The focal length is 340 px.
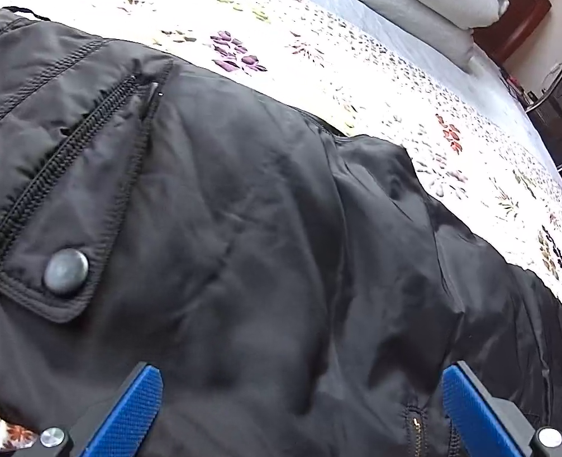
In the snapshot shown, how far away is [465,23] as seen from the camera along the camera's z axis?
2.422 feet

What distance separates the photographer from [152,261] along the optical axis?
0.393 feet

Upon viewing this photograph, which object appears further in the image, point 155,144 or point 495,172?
point 495,172

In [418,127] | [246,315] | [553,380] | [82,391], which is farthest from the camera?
[418,127]

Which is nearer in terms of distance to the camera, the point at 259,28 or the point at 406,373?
the point at 406,373

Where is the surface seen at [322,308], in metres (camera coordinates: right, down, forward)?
(0.019, 0.037, 0.157)

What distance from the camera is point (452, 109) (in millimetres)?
589

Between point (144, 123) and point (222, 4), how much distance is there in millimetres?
362

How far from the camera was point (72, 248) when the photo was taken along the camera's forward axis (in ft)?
0.338

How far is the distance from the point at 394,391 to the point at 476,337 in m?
0.086

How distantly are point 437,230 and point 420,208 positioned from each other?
0.113 ft

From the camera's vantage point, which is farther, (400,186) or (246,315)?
(400,186)

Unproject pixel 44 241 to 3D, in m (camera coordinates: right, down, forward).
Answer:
(-0.083, 0.002, 0.100)

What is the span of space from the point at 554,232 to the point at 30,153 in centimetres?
74.1

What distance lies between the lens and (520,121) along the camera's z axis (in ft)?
2.947

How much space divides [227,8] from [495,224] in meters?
0.462

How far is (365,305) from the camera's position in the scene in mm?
170

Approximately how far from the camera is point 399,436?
0.132 metres

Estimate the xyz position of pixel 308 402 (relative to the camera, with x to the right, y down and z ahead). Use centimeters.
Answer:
(1.0, 7.0, 12.6)

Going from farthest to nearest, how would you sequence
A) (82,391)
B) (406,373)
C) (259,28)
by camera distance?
(259,28) > (406,373) > (82,391)

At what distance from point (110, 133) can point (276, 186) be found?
3.26 inches

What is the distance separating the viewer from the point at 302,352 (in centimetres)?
13.5

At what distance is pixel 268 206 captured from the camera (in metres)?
0.160
